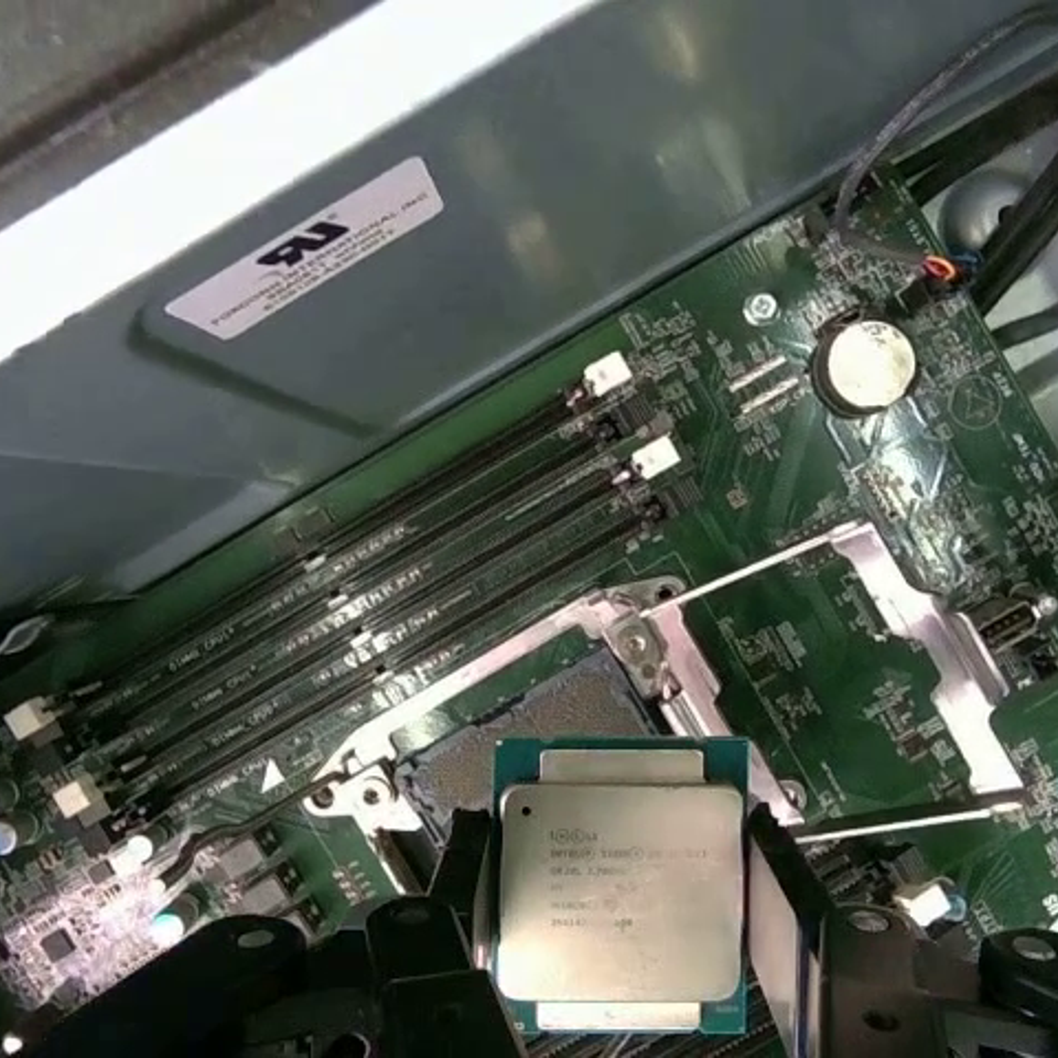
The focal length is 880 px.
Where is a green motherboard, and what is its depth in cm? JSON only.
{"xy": [206, 704], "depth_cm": 20.8}
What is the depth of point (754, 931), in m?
0.143
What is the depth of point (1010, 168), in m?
0.217
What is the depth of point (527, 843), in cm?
15.2
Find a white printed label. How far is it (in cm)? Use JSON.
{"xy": [358, 225], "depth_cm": 9.3}
